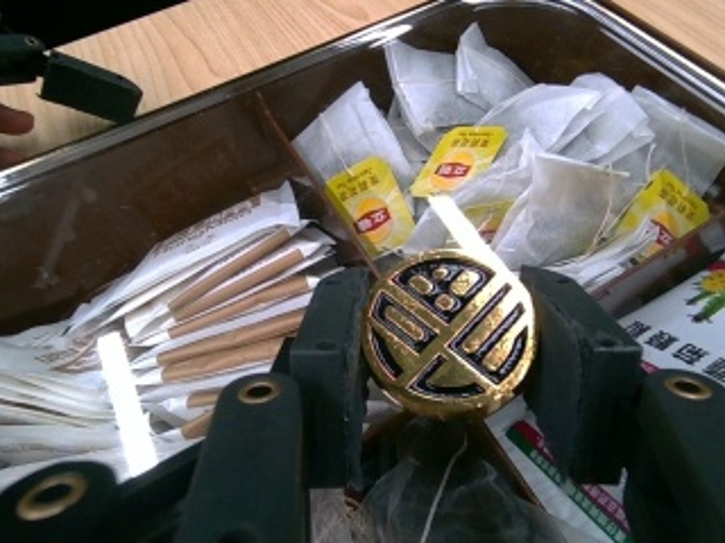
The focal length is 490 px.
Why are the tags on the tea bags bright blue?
The tags on the tea bags are actually yellow, not blue.
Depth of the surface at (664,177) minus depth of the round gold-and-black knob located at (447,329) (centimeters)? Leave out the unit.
7.1
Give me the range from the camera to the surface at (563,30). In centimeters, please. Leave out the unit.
18.7
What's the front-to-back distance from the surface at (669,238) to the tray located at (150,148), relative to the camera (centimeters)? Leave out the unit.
4.3
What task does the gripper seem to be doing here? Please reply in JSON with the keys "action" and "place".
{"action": "holding a round object between its jaws, perhaps to lift or put down a lid or container by it", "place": "over a divided box of drink supplies"}
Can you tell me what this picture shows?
A dark gripper holds a round gold-and-black piece above a brown divided box containing tea bags with yellow tags and an assortment of paper packets, on a light wooden surface.
